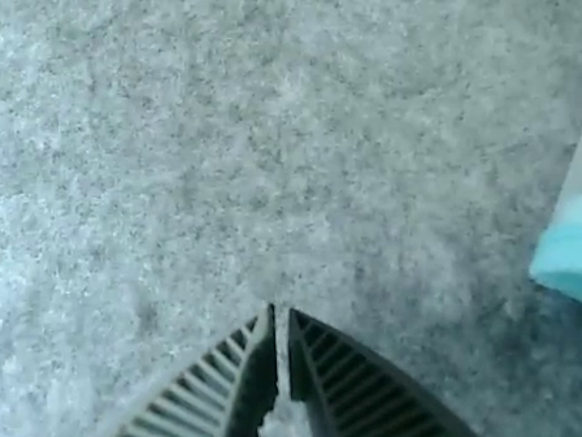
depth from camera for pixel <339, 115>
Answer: 17.1 cm
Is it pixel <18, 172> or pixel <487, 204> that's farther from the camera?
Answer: pixel <18, 172>
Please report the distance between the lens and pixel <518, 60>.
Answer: 15.7 cm
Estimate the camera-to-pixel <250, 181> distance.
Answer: 17.6 cm
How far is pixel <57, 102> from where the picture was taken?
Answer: 20.4 cm
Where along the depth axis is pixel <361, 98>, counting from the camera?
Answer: 17.0 cm
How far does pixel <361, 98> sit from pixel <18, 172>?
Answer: 11.7 cm
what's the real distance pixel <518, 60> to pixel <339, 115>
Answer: 5.1 cm
